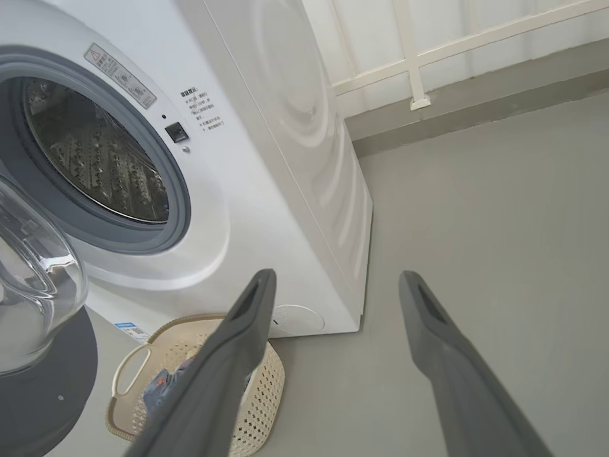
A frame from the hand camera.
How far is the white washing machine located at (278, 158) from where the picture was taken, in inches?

15.8 in

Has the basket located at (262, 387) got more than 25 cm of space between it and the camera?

yes

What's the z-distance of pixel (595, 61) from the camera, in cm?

82.6 cm

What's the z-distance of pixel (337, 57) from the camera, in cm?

107.0 cm

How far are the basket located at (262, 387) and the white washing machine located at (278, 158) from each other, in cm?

36.4 cm

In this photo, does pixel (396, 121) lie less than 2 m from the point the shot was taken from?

yes

